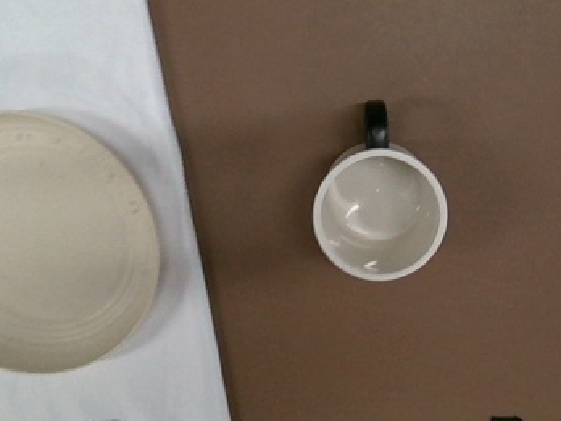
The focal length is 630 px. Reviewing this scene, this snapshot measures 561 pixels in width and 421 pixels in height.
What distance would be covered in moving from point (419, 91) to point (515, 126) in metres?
0.084

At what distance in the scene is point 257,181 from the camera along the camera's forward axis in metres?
0.532

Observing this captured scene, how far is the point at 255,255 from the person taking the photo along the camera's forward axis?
548 millimetres

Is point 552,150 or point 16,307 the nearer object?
point 552,150

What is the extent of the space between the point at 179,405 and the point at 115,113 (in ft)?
0.876

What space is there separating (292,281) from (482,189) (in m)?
0.182

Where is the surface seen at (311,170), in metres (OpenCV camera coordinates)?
(0.027, -0.034, 0.524)

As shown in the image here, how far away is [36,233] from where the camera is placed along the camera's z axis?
0.554 metres

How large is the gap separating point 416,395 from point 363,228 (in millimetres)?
167

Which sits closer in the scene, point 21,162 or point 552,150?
point 552,150

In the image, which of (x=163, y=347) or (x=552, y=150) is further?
(x=163, y=347)

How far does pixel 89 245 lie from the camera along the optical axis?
1.808 ft

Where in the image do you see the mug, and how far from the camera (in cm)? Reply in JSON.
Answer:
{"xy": [382, 215], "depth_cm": 52.2}

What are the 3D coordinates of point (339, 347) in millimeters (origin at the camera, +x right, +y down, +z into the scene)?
(53, 123, 559)

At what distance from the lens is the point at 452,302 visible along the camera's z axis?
537 mm

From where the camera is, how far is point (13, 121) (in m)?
0.529

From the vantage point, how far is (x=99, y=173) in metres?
0.534

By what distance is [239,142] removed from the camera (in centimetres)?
52.6
